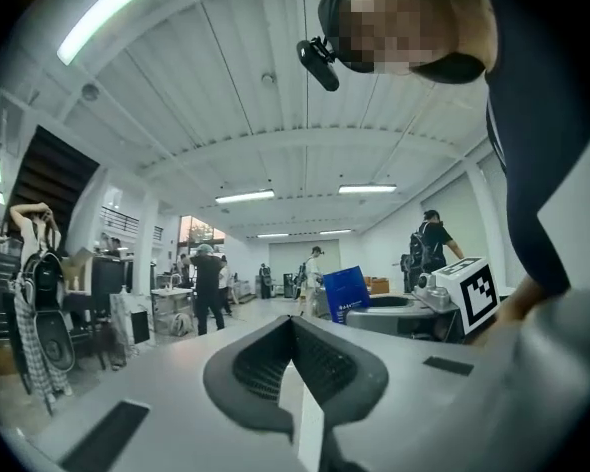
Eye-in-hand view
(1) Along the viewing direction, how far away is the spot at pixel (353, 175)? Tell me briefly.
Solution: The camera is 2.93 metres from the spot at pixel (353, 175).
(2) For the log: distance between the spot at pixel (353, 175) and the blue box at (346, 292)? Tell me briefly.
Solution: Roughly 3.25 metres in a straight line.
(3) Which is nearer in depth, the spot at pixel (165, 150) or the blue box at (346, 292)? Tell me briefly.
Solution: The blue box at (346, 292) is closest.
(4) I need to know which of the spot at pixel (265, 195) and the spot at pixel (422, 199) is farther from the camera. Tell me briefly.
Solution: The spot at pixel (422, 199) is the farther one.
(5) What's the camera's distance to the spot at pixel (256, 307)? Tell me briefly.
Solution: It's 4.43 metres away.
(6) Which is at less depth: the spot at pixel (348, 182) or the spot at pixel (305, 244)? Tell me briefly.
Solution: Pretty sure it's the spot at pixel (348, 182).
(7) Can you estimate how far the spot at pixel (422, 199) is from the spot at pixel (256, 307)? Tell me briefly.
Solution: About 5.74 metres, straight-line.
